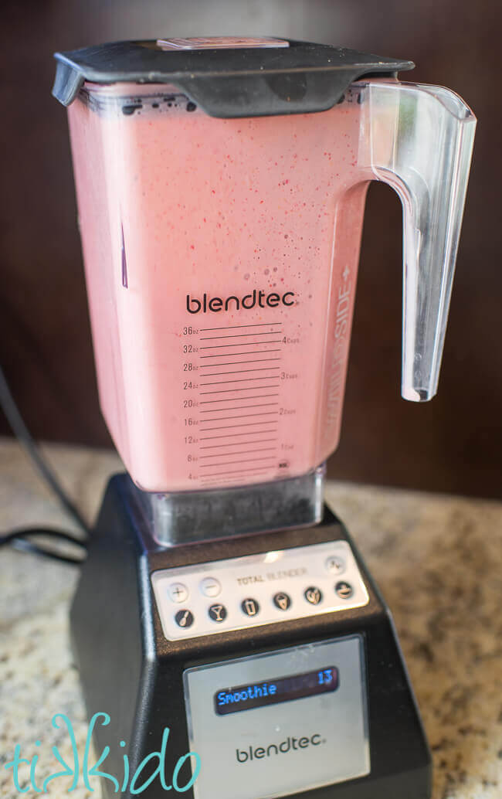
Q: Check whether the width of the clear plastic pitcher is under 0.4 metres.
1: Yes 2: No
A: 1
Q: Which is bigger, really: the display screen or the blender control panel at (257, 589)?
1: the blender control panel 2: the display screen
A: 1
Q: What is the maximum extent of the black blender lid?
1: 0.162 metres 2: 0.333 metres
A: 1
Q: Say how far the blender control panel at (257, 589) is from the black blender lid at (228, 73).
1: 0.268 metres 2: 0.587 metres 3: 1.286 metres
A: 1
